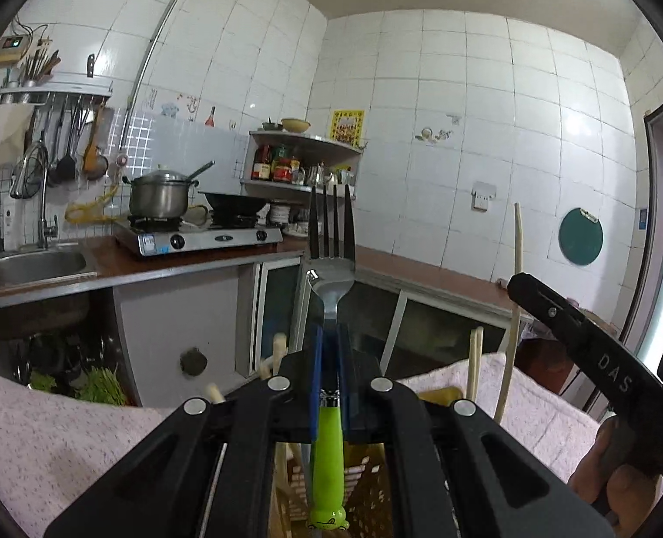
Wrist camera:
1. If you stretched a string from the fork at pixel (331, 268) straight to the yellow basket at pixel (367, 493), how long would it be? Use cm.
16.9 cm
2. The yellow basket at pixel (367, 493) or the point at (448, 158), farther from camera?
The point at (448, 158)
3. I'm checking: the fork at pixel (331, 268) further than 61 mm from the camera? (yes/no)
Yes
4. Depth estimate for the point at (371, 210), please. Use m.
1.734 m
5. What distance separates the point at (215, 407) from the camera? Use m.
0.070 m
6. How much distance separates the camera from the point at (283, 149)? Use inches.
62.1 in
